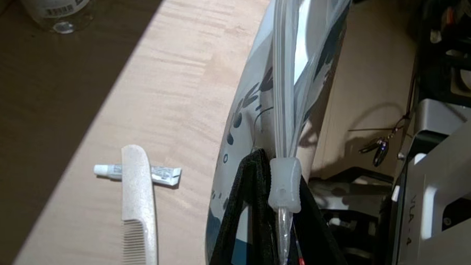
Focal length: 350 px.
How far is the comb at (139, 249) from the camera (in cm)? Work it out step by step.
Real size ≈ 2.9 cm
Endpoints: (122, 249), (157, 249)
Size in pixels = 157 - 122 = 35 px
Depth = focal length · real size / size in pixels = 350 · 2.9 / 35 = 29.0 cm
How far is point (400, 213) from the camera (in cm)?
43.3
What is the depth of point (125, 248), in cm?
27.9
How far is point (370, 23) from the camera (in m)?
1.476
